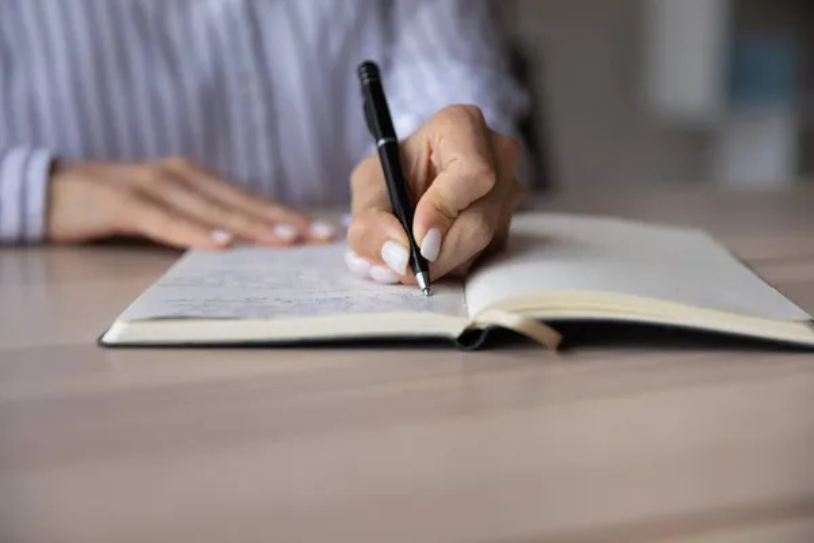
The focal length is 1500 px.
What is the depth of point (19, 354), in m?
0.575
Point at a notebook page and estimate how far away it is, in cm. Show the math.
Location: (280, 287)
Endpoints: (149, 287), (461, 292)
Apparent size = √((461 - 149)² + (292 - 287)²) = 312 px
Real size ≈ 13.0 cm
Depth = focal length × real size / apparent size = 1500 × 13.0 / 312 = 62.5 cm
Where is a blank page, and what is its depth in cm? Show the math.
Location: (623, 265)
Endpoints: (485, 262), (807, 316)
Apparent size = √((807 - 485)² + (316 - 262)²) = 326 px
Real size ≈ 13.8 cm
Depth = focal length × real size / apparent size = 1500 × 13.8 / 326 = 63.5 cm
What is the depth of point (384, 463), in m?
0.477
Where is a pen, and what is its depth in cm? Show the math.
Location: (391, 164)
Endpoints: (364, 61), (426, 292)
Apparent size = √((426 - 364)² + (292 - 61)²) = 239 px
Real size ≈ 10.6 cm
Depth = focal length × real size / apparent size = 1500 × 10.6 / 239 = 66.5 cm
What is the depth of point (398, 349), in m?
0.572
